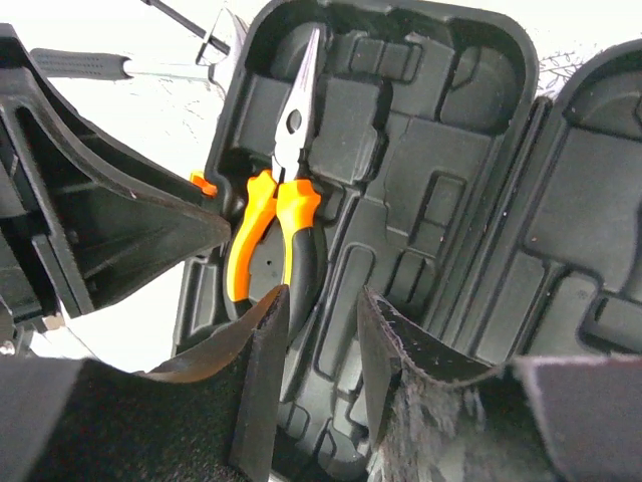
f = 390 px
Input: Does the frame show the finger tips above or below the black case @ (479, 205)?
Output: In the frame, the finger tips are below the black case @ (479, 205).
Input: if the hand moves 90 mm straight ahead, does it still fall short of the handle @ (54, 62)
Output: Yes.
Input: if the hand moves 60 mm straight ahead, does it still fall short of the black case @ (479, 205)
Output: No.
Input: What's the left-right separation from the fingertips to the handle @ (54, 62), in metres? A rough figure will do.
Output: About 0.21 m to the left.
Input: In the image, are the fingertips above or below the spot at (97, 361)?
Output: The fingertips appear above the spot at (97, 361) in the image.
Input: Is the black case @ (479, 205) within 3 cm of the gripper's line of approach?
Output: No.
